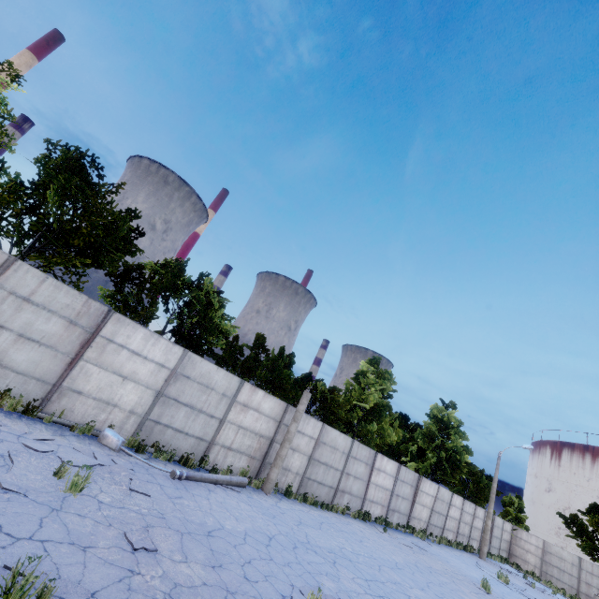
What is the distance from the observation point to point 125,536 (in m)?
5.45

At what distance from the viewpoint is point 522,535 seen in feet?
111

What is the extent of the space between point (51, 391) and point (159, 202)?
7537 centimetres

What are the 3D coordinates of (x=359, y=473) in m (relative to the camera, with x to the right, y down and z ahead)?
(3.74, 10.75, 18.55)

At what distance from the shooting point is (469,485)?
124 feet

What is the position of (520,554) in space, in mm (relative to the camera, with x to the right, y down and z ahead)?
(24435, 28155, 33062)

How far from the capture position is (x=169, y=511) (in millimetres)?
7227

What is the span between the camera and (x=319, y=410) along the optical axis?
2045 cm

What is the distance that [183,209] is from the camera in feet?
259

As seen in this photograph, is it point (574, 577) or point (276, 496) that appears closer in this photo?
point (276, 496)

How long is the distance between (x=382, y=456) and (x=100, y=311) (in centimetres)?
1868

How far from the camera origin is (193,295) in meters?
15.2

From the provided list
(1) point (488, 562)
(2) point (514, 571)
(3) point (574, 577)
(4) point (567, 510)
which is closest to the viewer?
(1) point (488, 562)

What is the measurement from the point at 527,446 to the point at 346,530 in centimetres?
2345

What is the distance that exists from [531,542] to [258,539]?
137ft

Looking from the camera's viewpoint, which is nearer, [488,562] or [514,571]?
[488,562]

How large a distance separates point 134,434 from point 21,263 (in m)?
6.70

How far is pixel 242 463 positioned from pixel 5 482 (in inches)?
379

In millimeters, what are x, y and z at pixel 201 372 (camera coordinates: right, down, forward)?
(-4072, 3020, 12469)

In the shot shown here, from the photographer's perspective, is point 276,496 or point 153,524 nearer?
point 153,524

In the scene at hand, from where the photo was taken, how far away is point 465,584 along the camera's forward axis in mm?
14219

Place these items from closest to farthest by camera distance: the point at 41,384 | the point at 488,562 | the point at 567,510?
1. the point at 41,384
2. the point at 488,562
3. the point at 567,510

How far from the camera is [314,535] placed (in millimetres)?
10609
